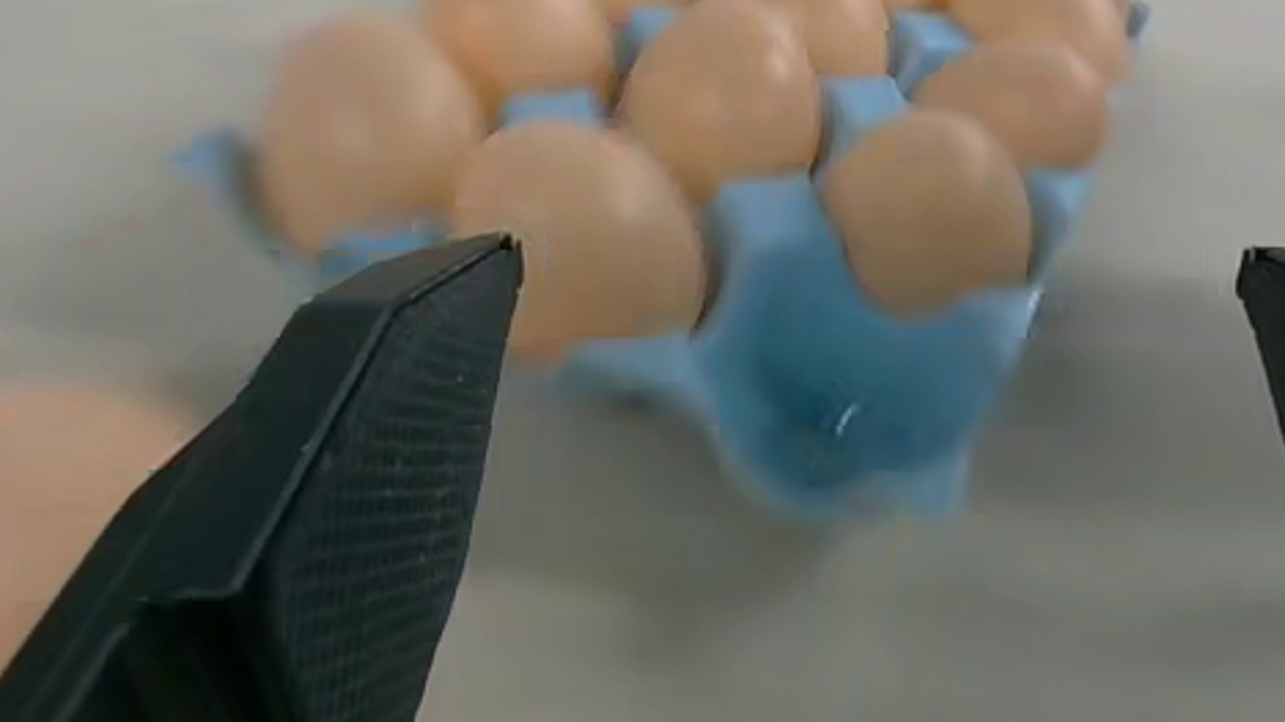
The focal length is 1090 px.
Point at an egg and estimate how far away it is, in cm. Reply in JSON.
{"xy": [926, 199], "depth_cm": 19.1}
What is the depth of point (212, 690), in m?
0.058
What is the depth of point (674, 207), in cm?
17.8
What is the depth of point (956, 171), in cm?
19.4
